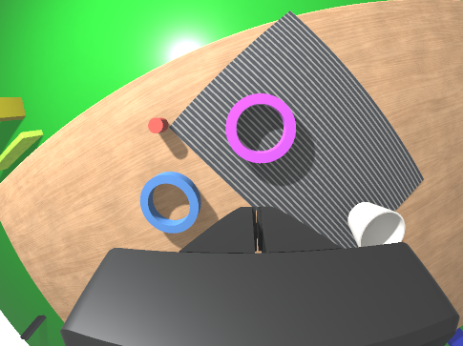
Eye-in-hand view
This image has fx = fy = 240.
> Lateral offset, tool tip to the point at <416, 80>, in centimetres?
32 centimetres to the right
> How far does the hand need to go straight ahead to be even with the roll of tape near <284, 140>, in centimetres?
about 23 centimetres
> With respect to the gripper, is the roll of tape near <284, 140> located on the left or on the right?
right
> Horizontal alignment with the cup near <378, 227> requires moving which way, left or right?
right
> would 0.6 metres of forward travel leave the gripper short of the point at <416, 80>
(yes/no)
no
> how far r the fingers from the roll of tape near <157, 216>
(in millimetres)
about 312 millimetres
